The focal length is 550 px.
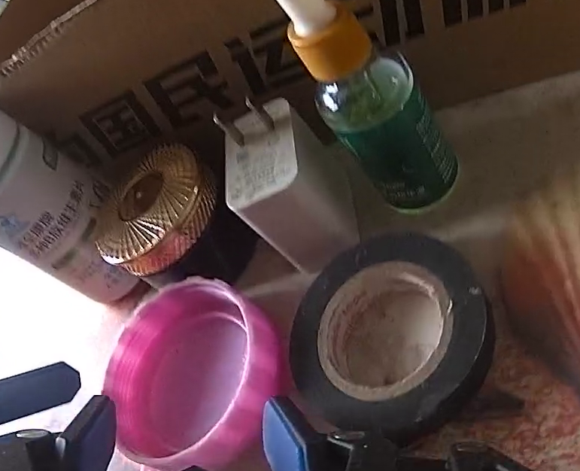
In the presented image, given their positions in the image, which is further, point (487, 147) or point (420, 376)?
point (487, 147)

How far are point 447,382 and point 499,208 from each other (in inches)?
2.73

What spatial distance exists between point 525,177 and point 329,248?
0.257ft

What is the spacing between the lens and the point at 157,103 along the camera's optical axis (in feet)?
0.757

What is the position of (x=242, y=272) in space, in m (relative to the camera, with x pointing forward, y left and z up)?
(0.242, 0.020, -0.016)

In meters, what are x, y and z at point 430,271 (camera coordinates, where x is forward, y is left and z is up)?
(0.178, -0.045, -0.011)

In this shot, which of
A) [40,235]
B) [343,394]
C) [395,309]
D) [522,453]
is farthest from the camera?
[40,235]

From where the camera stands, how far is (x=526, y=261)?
0.177 metres

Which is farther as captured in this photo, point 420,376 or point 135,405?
point 135,405

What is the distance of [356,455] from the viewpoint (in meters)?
0.089

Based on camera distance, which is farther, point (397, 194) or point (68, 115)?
point (68, 115)

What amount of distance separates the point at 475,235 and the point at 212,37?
0.386 ft

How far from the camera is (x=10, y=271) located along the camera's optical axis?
36.3cm

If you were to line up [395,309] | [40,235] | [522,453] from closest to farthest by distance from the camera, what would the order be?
[522,453] → [395,309] → [40,235]

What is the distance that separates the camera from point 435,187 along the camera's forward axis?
19.7 cm

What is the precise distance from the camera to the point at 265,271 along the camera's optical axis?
23.6 centimetres

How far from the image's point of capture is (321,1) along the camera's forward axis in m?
0.150

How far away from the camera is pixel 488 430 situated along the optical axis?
15.6 cm

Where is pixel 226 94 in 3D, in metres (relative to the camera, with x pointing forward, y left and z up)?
(0.226, 0.025, 0.058)

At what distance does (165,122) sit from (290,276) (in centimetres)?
8.6

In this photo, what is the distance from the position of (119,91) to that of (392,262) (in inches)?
5.15

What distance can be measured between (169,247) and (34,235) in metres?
0.068

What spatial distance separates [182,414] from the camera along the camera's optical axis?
183 millimetres
